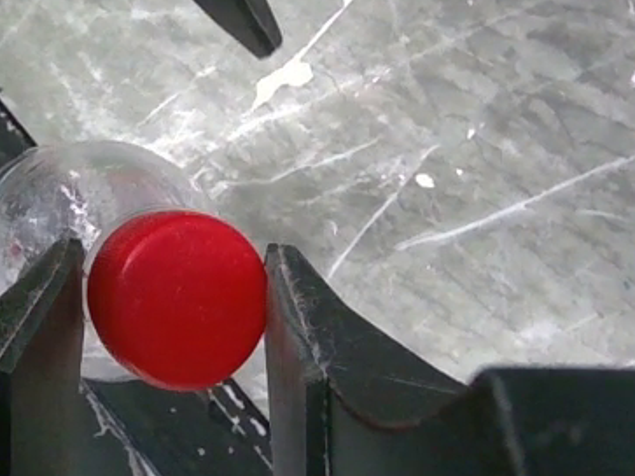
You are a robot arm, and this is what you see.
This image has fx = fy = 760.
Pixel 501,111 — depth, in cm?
Maybe 33.9 cm.
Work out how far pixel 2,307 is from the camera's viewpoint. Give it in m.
0.102 m.
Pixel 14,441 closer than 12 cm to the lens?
Yes.
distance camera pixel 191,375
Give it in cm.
The camera is 13.4 cm from pixel 191,375.
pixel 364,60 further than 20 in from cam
No.
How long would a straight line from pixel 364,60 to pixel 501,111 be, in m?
That's roughly 0.065 m.
